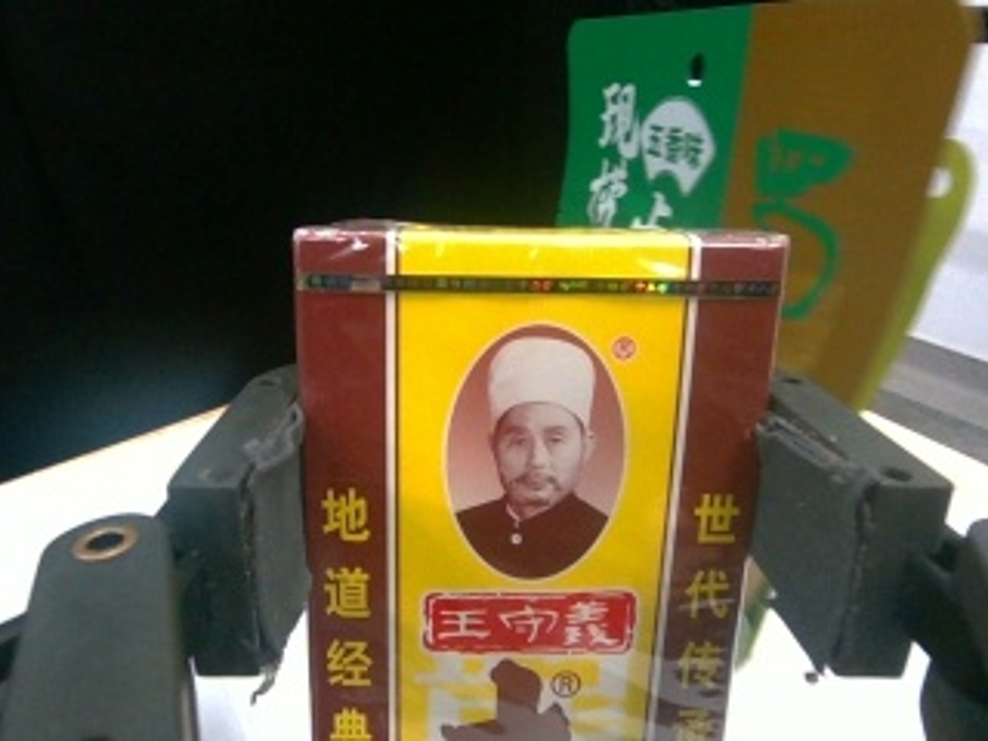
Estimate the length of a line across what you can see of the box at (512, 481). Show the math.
Physical size ≈ 5.8 cm
Endpoints: (307, 481), (754, 481)
Apparent size = 754 - 307 = 447 px
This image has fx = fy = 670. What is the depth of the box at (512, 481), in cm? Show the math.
Distance from the camera = focal length × physical size / apparent size = 670 × 5.8 / 447 = 8.7 cm
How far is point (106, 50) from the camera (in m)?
0.97
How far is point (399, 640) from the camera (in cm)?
9.2
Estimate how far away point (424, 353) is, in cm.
8.3
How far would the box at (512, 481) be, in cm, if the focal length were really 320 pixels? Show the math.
Distance from the camera = focal length × physical size / apparent size = 320 × 5.8 / 447 = 4.2 cm
